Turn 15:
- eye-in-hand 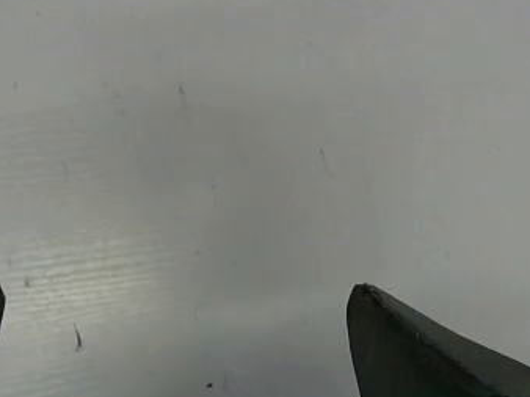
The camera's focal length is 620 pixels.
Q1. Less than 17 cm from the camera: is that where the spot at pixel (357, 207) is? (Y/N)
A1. N.

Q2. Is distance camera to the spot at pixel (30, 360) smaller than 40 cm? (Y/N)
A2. Y.

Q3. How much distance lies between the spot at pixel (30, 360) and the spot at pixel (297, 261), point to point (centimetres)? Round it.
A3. 15

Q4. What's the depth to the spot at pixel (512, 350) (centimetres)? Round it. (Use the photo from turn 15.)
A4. 35

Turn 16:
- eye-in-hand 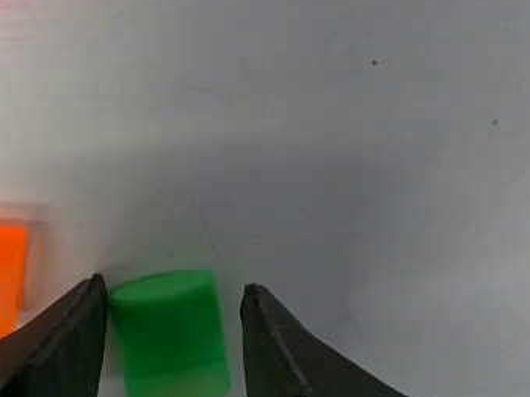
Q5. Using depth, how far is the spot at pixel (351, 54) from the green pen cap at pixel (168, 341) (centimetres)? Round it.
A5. 8

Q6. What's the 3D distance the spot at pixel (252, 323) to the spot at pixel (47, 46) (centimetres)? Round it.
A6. 7

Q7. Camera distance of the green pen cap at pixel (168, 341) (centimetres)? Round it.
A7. 14

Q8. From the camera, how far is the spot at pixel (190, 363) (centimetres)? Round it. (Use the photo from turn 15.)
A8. 32

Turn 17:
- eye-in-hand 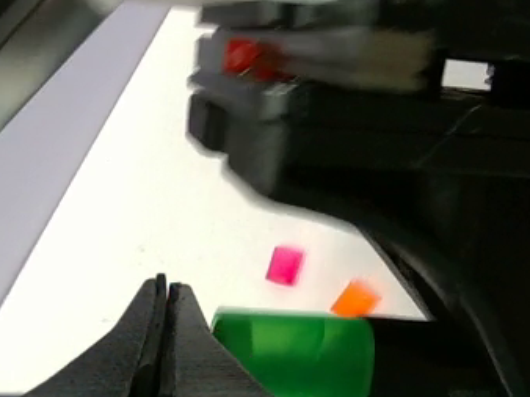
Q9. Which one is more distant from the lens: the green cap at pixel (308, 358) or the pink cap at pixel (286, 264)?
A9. pink cap

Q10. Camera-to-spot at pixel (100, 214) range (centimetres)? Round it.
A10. 68

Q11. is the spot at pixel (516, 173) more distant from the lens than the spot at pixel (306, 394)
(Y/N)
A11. N.

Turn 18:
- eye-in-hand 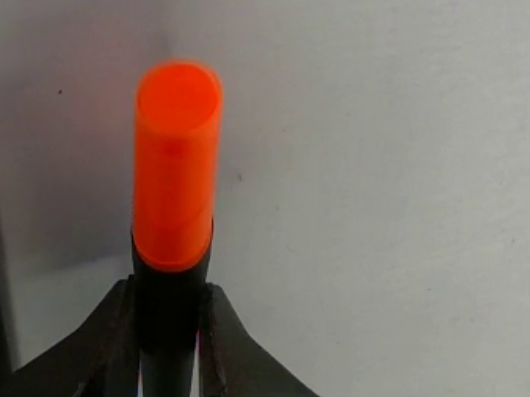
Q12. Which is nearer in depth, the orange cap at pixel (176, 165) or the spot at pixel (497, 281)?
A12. orange cap at pixel (176, 165)

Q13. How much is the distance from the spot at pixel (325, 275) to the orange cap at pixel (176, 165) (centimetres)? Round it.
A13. 10

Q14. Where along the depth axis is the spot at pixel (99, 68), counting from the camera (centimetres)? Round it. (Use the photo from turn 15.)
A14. 34

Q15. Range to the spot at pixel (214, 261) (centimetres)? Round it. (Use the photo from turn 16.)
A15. 15

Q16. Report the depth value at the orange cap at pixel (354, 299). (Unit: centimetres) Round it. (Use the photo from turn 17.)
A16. 51

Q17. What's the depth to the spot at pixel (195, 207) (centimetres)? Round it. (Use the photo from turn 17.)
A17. 63

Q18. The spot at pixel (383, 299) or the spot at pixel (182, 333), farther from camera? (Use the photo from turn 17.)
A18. spot at pixel (383, 299)

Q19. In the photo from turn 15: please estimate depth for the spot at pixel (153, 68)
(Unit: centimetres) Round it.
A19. 34

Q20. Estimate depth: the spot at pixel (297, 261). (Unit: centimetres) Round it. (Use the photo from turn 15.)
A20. 34

